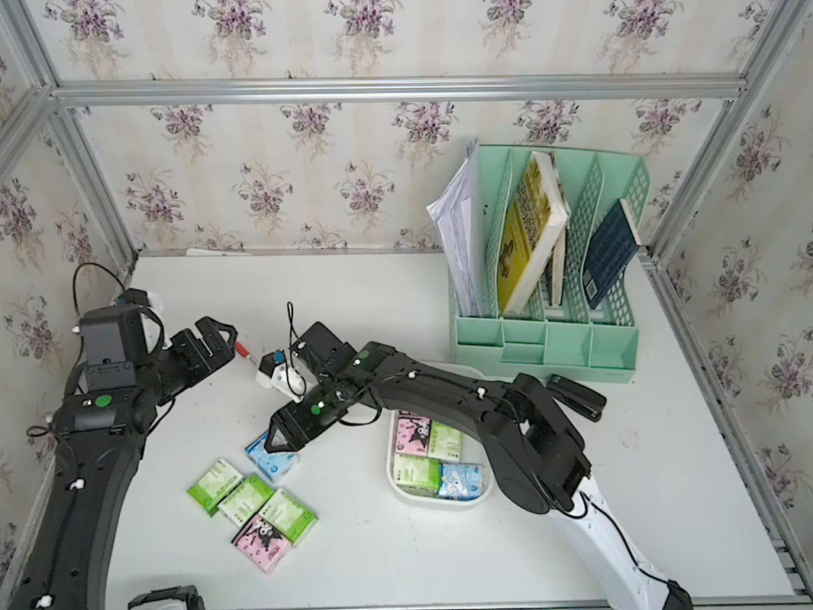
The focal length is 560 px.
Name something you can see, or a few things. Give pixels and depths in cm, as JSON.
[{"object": "thin book in organizer", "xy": [558, 268], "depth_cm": 105.3}, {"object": "yellow book", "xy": [524, 264], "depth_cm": 99.6}, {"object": "dark blue notebook", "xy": [604, 261], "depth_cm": 108.7}, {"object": "aluminium frame profiles", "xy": [759, 474], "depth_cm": 96.3}]
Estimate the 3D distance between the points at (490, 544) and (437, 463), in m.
0.141
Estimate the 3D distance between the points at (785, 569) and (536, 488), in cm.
56.3
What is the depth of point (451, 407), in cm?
62.4
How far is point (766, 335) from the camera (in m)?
0.949
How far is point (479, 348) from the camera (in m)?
0.975
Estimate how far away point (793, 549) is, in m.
0.883
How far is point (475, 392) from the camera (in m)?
0.623
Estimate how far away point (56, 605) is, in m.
0.405
